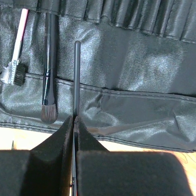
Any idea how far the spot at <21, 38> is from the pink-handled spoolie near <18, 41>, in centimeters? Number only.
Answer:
0.4
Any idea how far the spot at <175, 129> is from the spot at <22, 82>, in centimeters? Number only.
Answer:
18.7
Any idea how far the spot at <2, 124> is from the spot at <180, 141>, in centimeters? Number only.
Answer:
22.0
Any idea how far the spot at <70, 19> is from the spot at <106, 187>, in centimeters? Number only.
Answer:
17.2
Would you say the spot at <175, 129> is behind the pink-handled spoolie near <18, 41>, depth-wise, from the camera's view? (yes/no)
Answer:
Yes
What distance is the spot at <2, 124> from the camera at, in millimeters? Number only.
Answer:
202
